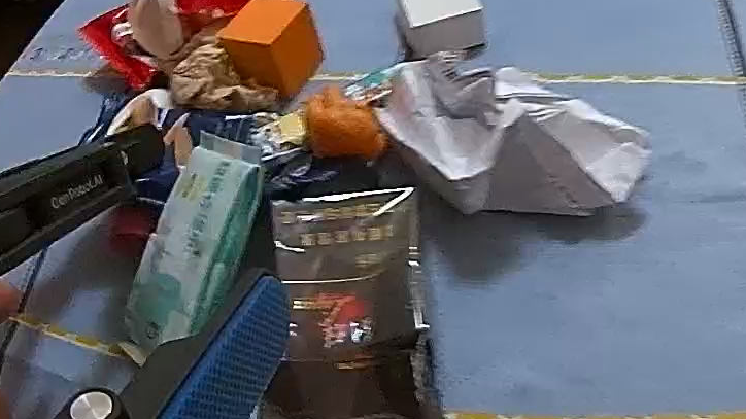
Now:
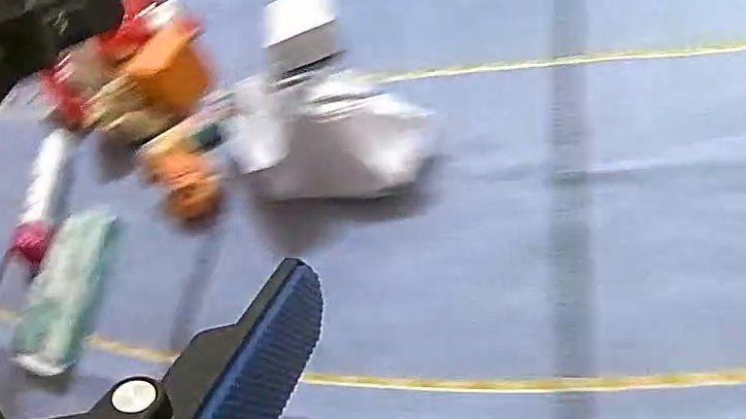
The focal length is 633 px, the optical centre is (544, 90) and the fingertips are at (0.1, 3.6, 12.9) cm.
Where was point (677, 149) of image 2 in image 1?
out of view
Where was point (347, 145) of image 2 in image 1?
[563, 155]
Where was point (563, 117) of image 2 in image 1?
out of view
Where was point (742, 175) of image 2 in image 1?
out of view
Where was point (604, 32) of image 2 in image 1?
out of view
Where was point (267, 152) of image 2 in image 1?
[462, 157]
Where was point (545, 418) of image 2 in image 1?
out of view
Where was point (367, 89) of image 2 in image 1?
[546, 91]
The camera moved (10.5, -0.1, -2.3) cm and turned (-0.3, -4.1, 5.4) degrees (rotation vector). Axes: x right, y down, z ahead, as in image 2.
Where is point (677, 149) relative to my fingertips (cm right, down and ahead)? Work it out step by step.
Same point in image 1: out of view, so can't triangulate
Depth ≈ 25.5 cm
Right of the camera = (x − centre x) × depth ÷ focal length = (677 − 544) × 25.5 ÷ 633 = 5.4 cm
Down from the camera = (y − centre y) × depth ÷ focal length = (149 − 90) × 25.5 ÷ 633 = 2.4 cm
Offset = (right, down, depth) − fingertips = (5.4, 2.4, 25.5) − (0.1, 3.6, 12.9) = (5.3, -1.2, 12.6) cm
Is that point where the fingertips would close? no
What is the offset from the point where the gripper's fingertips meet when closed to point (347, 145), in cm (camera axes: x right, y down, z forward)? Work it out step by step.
Same point in image 1: (563, 155)
Lens distortion: small
With the camera's turn undone = (563, 155) rotated by (0.3, 4.1, -5.4) degrees = (614, 148)
Disparity in x = 614 − 347 = 267 px
Pixels from centre = 614 − 544 = 70 px
Depth = (focal length × move right − pixels from centre × move ahead) ÷ disparity = (633 × 10.5 − 70 × (-2.3)) ÷ 267 = (6646.5 − (-161)) ÷ 267 = 6807.5 ÷ 267 = 25.5 cm
Right of the camera ≈ -8.2 cm
Down from the camera ≈ 2.3 cm
Offset = (right, down, depth) − fingertips = (-8.2, 2.3, 25.5) − (0.1, 3.6, 12.9) = (-8.3, -1.3, 12.6) cm
Is that point where the fingertips would close? no
